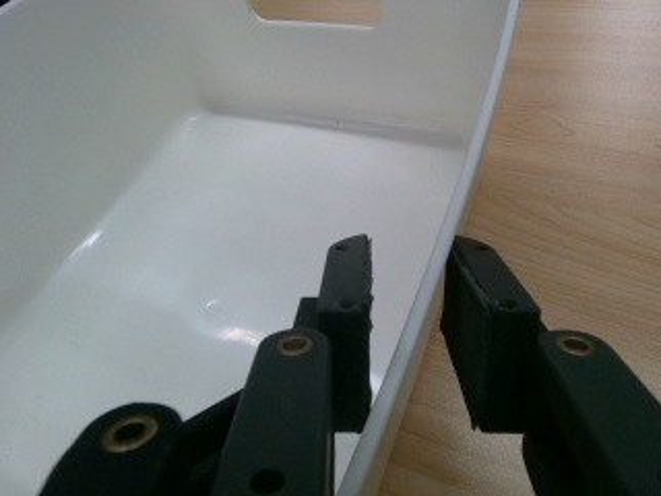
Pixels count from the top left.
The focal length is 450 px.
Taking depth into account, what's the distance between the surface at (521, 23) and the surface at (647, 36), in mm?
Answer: around 73 millimeters
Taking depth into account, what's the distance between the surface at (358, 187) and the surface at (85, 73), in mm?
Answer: around 140 millimeters
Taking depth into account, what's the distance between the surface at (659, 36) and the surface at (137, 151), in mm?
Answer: around 305 millimeters
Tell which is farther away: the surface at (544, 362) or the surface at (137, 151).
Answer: the surface at (137, 151)
